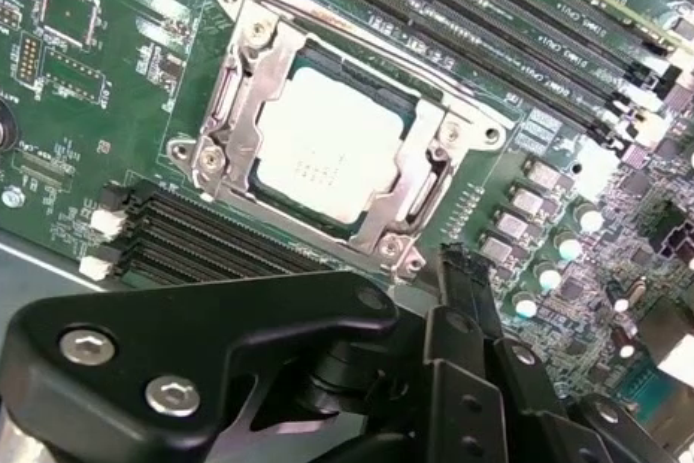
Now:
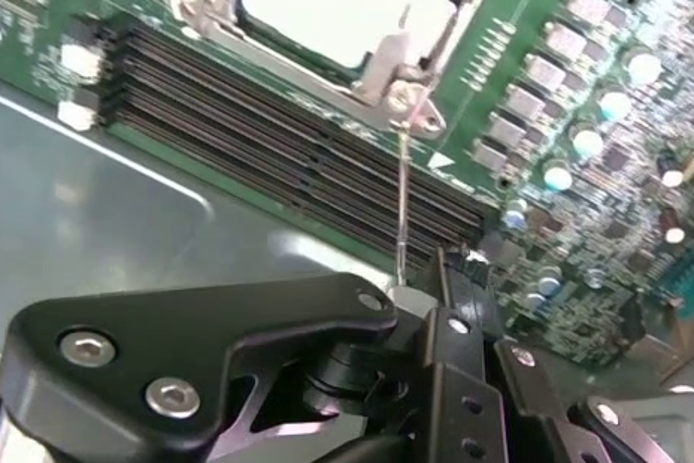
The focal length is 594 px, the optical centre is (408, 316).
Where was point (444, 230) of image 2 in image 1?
hidden
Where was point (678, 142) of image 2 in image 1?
[621, 275]
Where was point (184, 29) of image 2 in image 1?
[201, 194]
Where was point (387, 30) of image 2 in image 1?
[379, 193]
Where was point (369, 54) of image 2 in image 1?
[364, 213]
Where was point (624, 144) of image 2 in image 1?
[578, 277]
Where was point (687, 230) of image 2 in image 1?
[636, 346]
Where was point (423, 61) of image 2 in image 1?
[409, 217]
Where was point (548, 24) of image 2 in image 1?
[512, 188]
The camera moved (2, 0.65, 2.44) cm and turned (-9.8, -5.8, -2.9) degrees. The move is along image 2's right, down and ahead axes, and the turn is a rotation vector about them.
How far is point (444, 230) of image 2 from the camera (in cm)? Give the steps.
Match in image 1: hidden, so can't triangulate
Estimated depth ≈ 21.7 cm
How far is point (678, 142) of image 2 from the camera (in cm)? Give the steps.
Match in image 1: (621, 275)
Lens distortion: small
With the camera's turn undone = (621, 275) rotated by (9.8, 5.8, 2.9) degrees = (703, 180)
Disparity in y = 180 − 142 = 38 px
Pixels from centre = 180 − 316 = -136 px
Depth = (focal length × move down − pixels from centre × move ahead) ÷ disparity = (594 × 0.65 − (-136) × 2.44) ÷ 38 = (386.1 − (-331.84)) ÷ 38 = 717.94 ÷ 38 = 18.9 cm
